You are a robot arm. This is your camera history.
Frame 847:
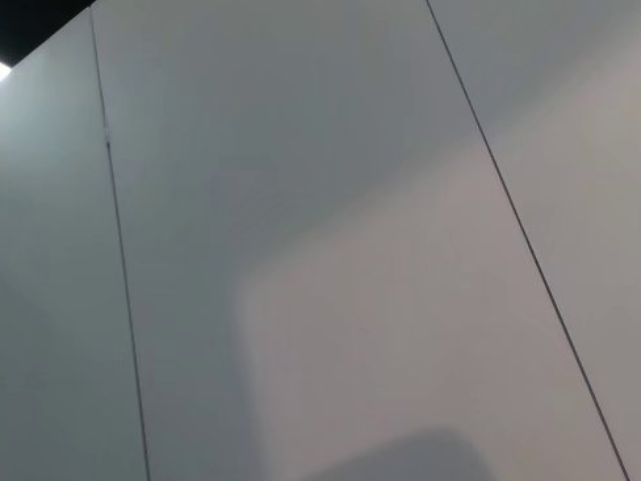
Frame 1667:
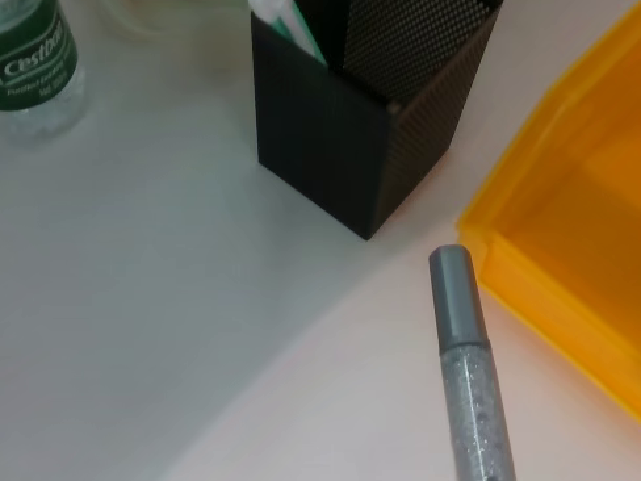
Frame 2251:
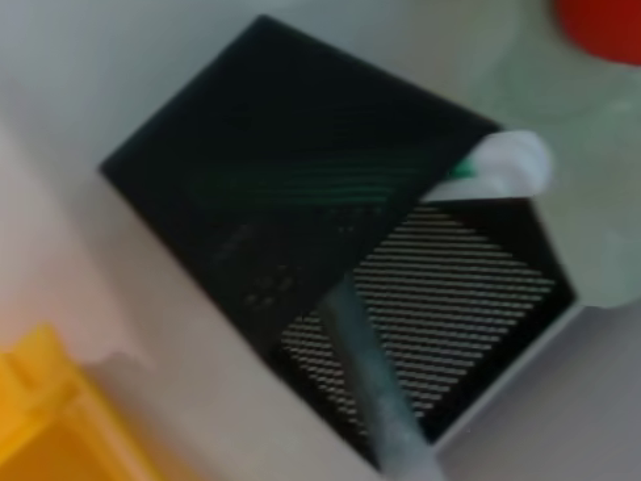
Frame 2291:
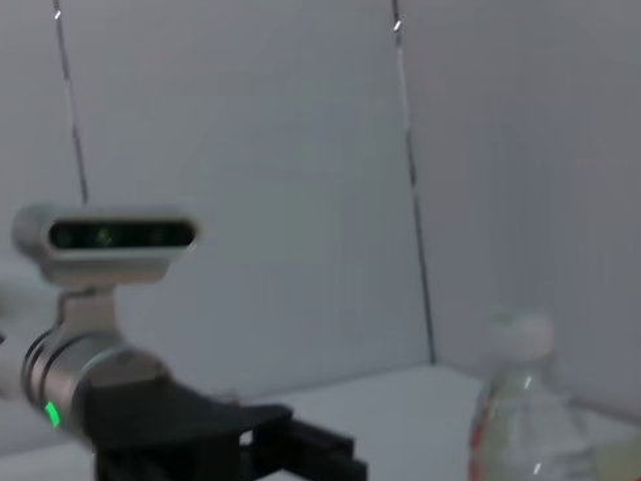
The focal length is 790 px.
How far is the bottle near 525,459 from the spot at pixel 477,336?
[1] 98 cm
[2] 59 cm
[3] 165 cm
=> [2]
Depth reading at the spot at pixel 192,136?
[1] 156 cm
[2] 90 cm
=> [2]
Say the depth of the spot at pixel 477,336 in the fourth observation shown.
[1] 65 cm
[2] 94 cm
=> [2]
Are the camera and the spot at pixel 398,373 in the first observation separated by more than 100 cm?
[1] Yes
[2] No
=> [2]
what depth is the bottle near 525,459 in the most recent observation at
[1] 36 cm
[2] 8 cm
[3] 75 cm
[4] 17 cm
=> [1]
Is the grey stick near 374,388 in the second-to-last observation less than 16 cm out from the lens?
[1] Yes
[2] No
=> [2]
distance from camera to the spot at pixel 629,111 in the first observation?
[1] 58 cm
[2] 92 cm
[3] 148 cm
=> [1]
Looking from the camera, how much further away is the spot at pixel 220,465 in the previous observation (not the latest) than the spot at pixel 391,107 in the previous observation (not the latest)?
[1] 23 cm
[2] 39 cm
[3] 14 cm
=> [3]
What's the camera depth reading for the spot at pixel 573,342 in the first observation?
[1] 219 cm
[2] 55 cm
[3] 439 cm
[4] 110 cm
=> [2]
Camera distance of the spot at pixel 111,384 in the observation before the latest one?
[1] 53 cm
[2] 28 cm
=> [2]
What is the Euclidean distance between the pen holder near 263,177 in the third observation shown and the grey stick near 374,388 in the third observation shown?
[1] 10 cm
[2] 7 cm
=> [2]
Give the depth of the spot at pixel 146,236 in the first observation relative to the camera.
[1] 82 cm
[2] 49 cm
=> [1]
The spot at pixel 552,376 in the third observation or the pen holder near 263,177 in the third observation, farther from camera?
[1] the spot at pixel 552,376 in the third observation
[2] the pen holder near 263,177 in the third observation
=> [1]
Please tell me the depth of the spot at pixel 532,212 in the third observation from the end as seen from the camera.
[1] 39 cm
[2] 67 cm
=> [1]
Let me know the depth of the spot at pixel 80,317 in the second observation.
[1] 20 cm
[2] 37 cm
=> [2]
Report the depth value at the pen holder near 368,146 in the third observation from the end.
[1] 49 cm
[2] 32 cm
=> [2]
